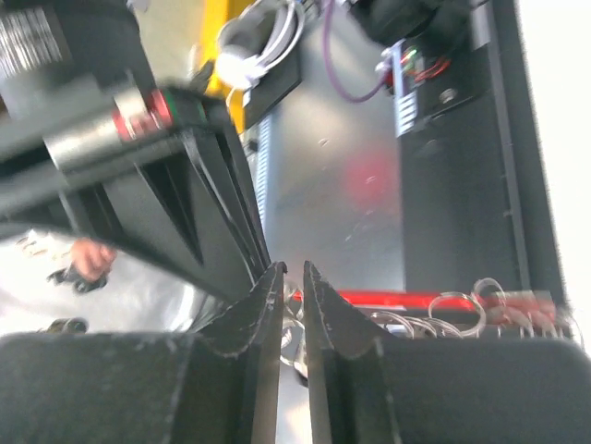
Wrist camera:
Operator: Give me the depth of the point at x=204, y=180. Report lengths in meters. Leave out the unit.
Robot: 0.131
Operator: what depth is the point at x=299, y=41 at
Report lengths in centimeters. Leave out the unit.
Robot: 75.4
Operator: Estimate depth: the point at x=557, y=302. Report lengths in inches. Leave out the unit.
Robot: 12.4
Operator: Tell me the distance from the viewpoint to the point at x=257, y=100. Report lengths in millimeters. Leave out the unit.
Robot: 833
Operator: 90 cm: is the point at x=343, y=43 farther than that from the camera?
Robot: no
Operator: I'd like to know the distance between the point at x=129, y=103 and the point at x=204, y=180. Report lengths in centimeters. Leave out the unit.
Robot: 3.5
